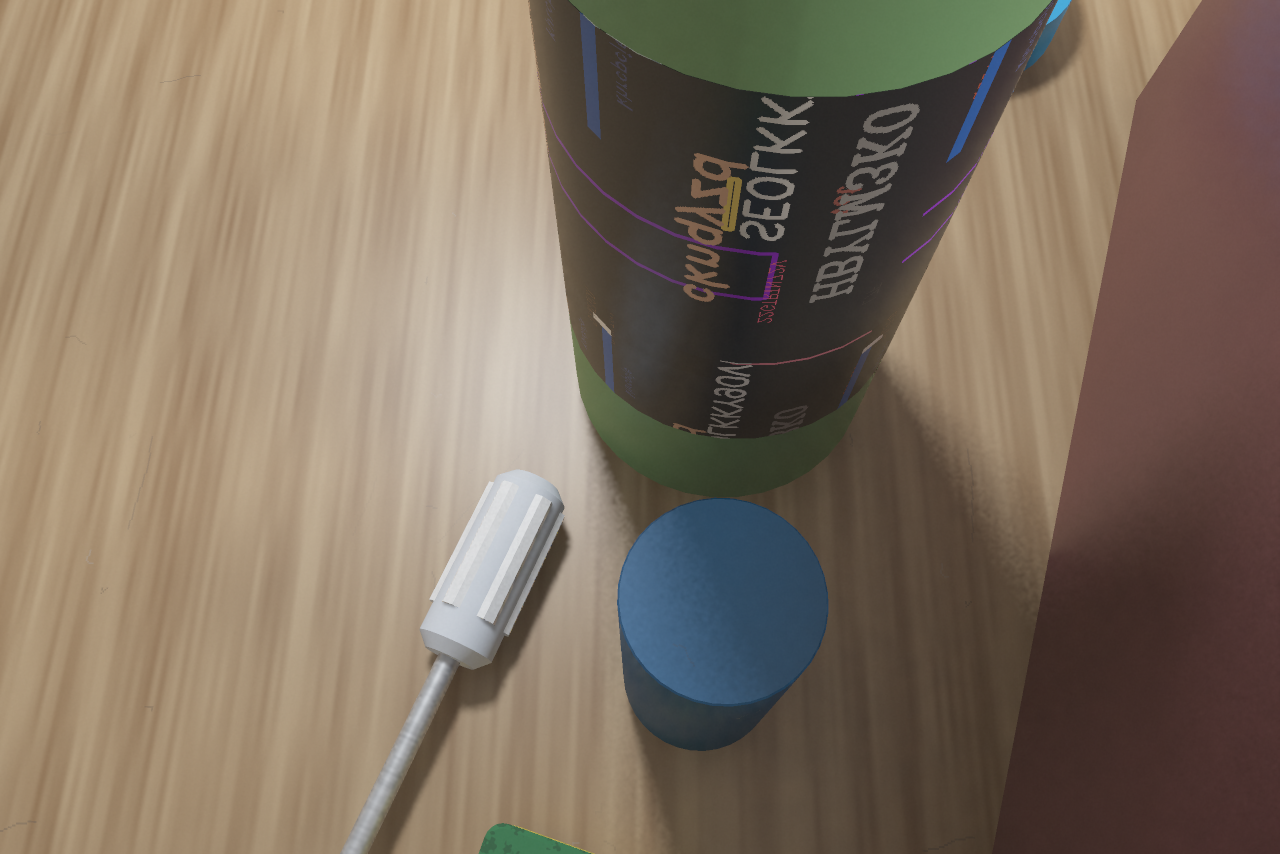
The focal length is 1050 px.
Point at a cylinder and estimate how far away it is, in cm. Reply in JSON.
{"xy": [717, 619], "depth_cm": 17.4}
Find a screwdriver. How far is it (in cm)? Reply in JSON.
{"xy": [470, 614], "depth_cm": 23.3}
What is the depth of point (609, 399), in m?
0.238
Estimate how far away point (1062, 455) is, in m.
0.268
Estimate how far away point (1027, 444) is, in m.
0.269
